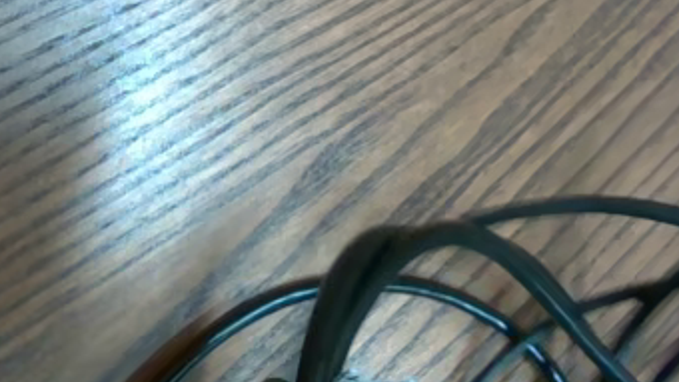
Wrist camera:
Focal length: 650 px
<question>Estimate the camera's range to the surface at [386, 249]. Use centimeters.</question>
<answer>~16.8 cm.</answer>
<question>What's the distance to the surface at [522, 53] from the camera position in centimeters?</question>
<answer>~18.7 cm.</answer>
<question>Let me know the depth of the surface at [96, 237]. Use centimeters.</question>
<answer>~14.3 cm.</answer>
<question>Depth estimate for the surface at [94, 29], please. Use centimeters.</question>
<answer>~14.0 cm.</answer>
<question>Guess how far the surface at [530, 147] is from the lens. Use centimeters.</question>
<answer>~19.1 cm.</answer>
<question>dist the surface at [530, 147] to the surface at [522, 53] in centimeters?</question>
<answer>~2.7 cm.</answer>
